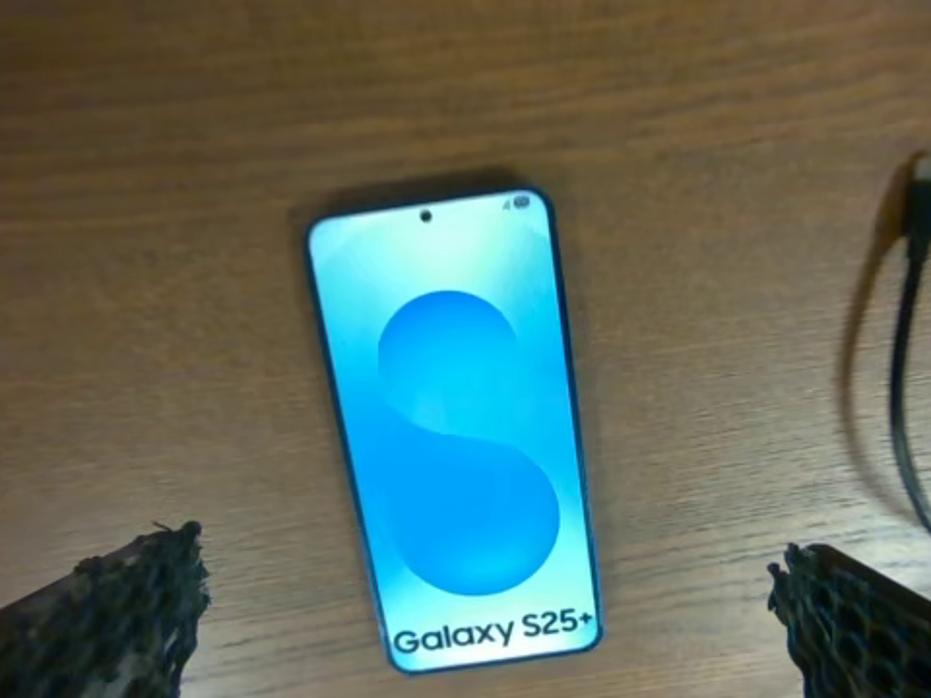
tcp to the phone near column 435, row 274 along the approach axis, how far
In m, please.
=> Looks like 0.114 metres.
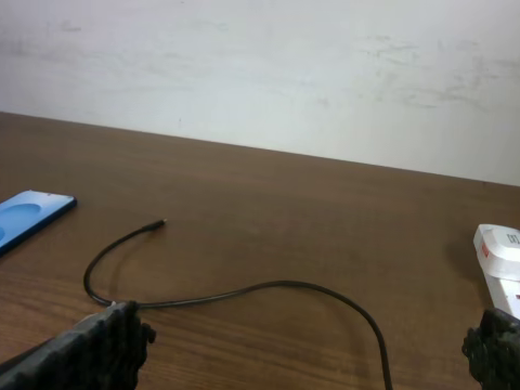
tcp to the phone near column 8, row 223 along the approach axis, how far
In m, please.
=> Looks like 0.264 metres.
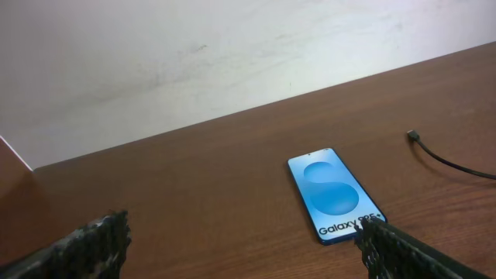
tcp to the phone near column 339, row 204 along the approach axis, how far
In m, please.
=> Looks like 0.166 metres.
